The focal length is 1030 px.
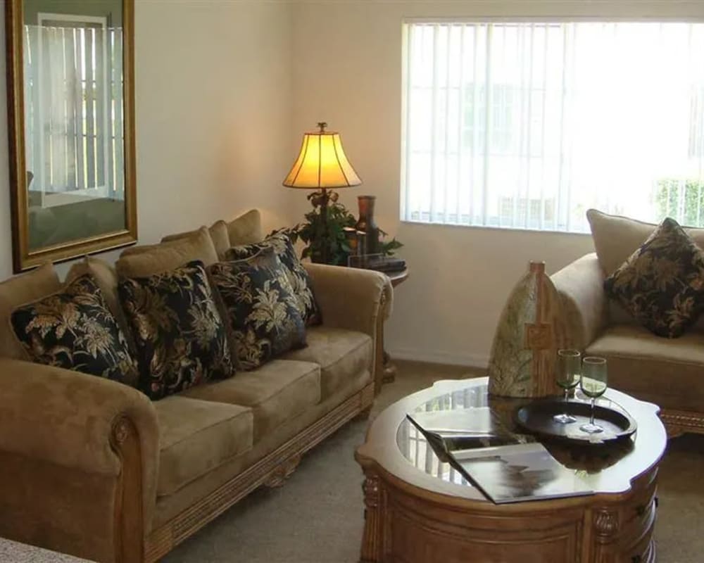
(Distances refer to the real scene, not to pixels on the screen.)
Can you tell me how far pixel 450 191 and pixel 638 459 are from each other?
2.83m

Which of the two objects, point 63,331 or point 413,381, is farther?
point 413,381

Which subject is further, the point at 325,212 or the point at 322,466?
the point at 325,212

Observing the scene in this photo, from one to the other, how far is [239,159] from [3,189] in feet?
5.87

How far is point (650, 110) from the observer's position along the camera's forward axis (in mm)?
5211

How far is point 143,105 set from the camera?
14.9 feet

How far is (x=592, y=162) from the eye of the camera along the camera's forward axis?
17.6 ft

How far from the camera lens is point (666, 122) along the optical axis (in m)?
5.19

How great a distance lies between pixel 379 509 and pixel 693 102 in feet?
10.1

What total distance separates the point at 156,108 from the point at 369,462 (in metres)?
2.27

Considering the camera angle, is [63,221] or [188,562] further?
[63,221]

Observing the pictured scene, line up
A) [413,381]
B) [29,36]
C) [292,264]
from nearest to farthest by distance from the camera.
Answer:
[29,36], [292,264], [413,381]

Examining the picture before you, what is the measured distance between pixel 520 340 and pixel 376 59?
8.80 ft

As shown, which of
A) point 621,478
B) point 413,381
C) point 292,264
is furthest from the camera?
point 413,381

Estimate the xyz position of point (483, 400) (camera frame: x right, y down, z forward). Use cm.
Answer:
(45, 41, 354)

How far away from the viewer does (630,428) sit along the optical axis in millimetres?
3260

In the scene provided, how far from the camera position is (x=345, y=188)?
19.4 feet

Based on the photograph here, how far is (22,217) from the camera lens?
12.5 feet

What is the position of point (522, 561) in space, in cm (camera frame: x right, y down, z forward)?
(47, 77, 283)

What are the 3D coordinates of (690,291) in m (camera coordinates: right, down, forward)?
(1.47, 0.04, 4.46)

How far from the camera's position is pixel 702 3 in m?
4.99

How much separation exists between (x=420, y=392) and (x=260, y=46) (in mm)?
2606

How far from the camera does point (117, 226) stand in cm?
437
